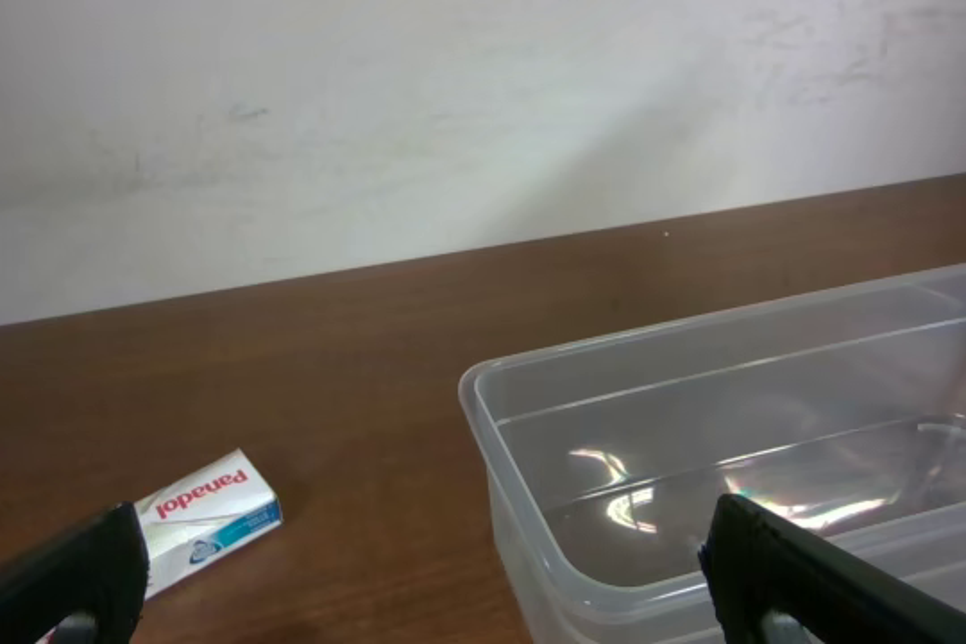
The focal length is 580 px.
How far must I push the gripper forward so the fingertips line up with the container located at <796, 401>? Approx. 7.9 inches
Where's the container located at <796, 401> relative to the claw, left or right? Right
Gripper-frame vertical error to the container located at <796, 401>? Down: 4.3 inches
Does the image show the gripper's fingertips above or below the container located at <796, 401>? Below
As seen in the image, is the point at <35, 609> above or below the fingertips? Below
